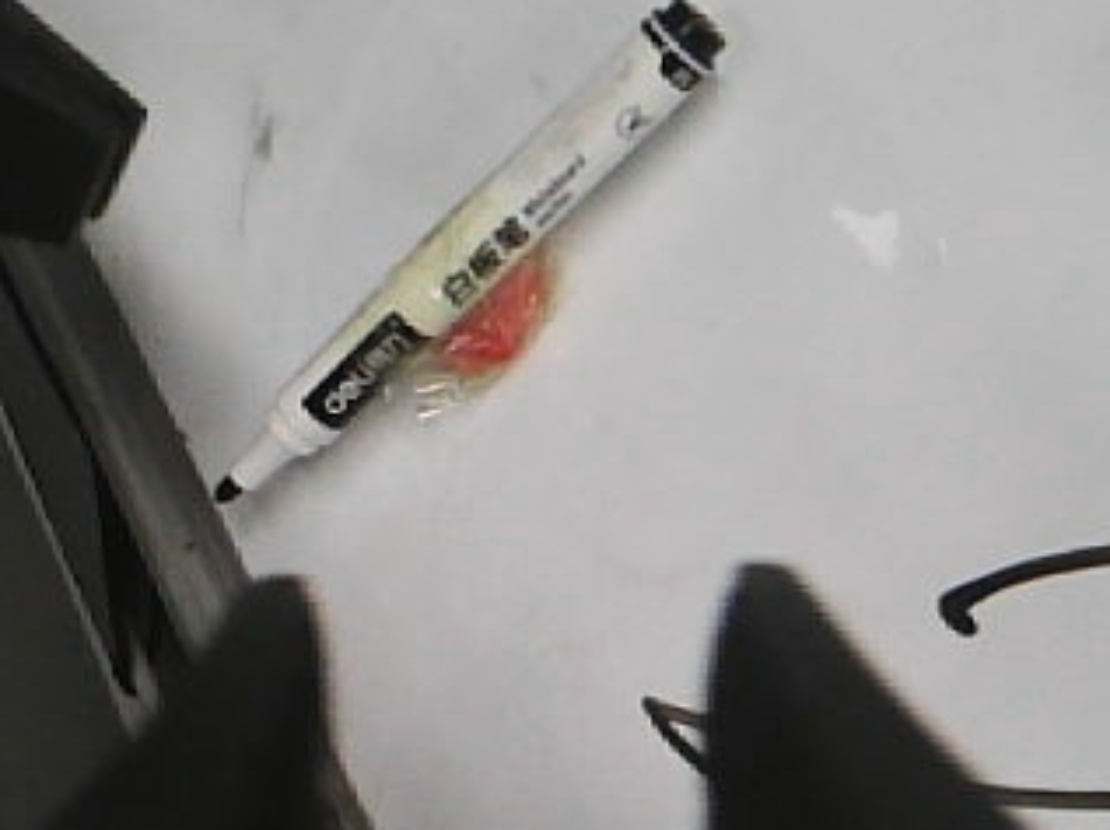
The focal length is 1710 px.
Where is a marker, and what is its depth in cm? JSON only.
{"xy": [656, 71], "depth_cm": 30.5}
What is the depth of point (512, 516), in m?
0.327
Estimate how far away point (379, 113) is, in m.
0.371
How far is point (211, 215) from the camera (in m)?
0.393
